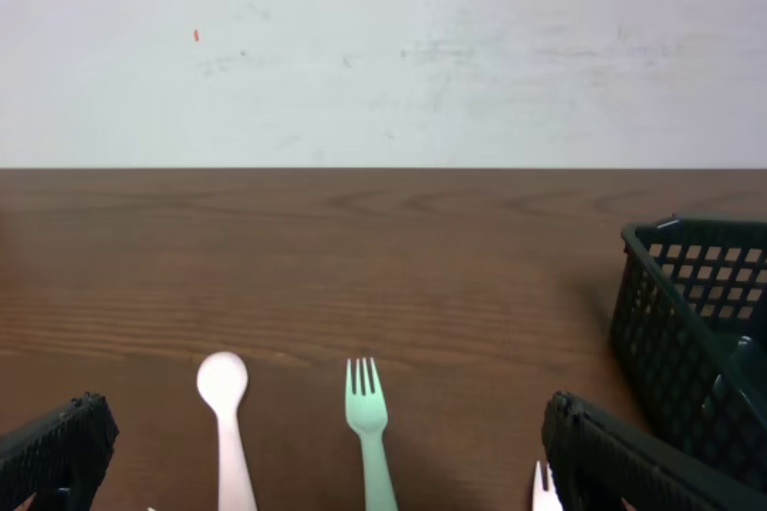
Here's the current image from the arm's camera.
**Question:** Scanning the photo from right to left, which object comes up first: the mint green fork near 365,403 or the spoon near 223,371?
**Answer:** The mint green fork

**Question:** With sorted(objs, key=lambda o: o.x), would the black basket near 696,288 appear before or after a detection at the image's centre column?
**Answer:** After

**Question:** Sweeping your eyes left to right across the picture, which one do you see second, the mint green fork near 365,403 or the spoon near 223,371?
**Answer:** The mint green fork

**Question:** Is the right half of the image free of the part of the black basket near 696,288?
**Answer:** No

